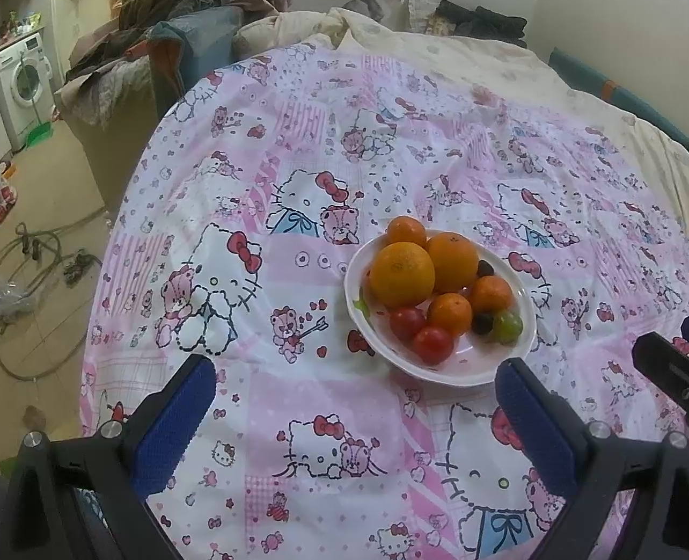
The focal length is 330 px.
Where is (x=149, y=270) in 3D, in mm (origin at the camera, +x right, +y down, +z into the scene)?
(-204, -7, 303)

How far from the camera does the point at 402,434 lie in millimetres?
241

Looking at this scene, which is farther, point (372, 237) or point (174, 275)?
point (372, 237)

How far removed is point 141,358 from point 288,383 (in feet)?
0.426

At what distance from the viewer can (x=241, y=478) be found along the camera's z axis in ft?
0.629

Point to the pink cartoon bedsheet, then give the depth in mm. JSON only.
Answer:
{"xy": [299, 456], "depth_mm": 213}

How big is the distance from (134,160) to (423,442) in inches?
33.91

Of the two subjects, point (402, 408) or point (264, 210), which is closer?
point (402, 408)

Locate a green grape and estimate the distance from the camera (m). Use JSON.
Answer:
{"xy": [508, 325], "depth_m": 0.287}

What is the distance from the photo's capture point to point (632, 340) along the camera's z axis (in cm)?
30.4

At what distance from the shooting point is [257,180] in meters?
0.392

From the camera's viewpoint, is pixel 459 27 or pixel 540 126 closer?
pixel 540 126

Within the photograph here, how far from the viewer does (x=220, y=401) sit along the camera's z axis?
22.4 cm

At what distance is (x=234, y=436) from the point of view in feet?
0.689

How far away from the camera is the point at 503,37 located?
1117mm

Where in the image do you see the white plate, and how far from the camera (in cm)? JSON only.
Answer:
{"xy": [466, 372], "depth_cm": 27.0}

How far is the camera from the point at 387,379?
269 millimetres

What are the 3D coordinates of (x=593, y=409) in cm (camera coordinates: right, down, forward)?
(24.4, 13.2, 23.9)

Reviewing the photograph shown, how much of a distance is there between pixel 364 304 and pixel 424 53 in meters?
1.084

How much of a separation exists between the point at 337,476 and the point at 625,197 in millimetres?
775
